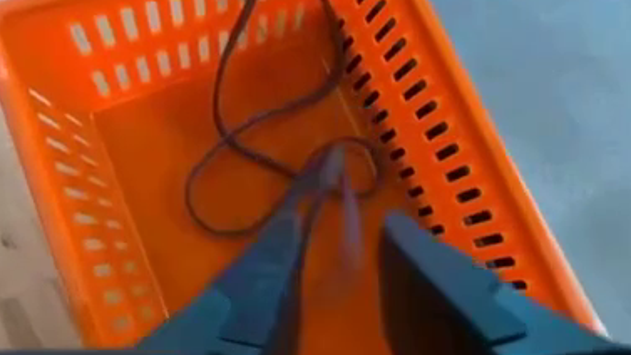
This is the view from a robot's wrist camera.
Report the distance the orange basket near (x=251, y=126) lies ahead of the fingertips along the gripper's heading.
It's 0.084 meters.
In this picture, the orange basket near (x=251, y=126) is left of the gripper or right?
I'm going with left.
